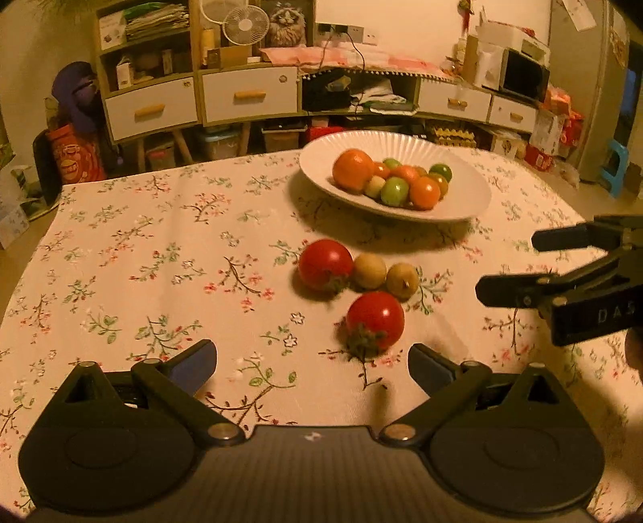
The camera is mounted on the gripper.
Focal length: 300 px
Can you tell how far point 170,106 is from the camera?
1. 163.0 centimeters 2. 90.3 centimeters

2

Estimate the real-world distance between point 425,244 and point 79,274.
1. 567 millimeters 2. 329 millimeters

2

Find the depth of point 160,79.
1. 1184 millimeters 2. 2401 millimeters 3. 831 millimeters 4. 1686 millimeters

3

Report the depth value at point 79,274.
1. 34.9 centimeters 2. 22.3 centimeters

2

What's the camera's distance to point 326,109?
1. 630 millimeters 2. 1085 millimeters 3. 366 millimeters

2

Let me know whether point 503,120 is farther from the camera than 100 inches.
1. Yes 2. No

2

